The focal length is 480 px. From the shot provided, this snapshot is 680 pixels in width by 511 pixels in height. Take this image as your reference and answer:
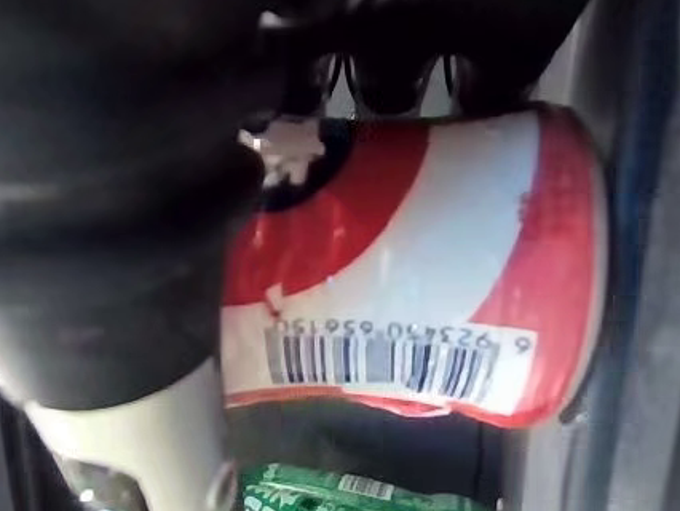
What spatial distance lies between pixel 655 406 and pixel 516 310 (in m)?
0.023

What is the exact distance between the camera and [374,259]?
84mm

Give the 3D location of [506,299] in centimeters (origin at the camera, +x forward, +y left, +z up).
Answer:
(8.1, -2.7, -0.7)

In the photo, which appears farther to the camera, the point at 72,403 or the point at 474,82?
the point at 474,82

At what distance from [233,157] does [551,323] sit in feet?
0.186

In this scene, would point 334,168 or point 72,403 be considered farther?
point 334,168

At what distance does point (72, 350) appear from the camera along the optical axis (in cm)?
5.9

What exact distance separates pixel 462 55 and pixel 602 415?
2.65 inches

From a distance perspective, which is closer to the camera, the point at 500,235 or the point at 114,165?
the point at 114,165

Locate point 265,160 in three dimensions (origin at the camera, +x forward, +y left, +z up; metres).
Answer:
(0.085, 0.013, 0.016)

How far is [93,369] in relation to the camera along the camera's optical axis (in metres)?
0.062

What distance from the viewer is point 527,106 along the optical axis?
9.2 cm

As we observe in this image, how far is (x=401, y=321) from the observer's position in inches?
3.30

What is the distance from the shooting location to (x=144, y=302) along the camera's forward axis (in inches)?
2.32

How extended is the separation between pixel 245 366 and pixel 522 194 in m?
0.057

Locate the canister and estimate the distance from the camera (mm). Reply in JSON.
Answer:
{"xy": [428, 272], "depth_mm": 83}

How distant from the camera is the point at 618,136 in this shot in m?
0.079

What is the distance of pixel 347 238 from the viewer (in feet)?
0.279
